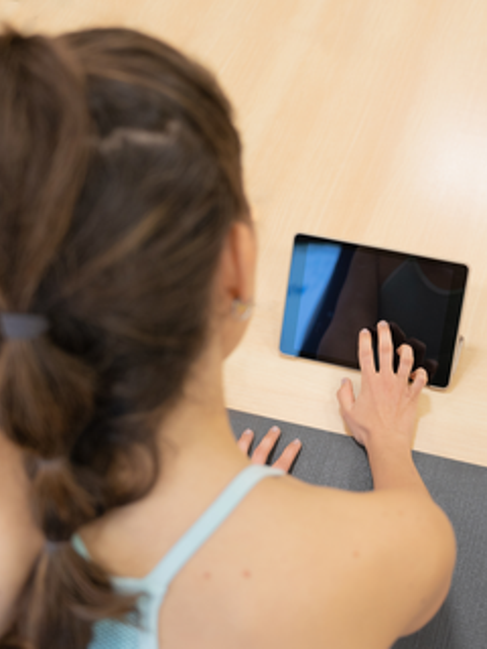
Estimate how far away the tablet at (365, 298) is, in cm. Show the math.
Opposite edges: (284, 302), (462, 337)
Physical size ≈ 20.5 cm
Size in pixels = √((462 − 284)² + (337 − 302)²) = 181 px
Focal length ≈ 780 px
Depth = focal length × physical size / size in pixels = 780 × 20.5 / 181 = 88.3 cm
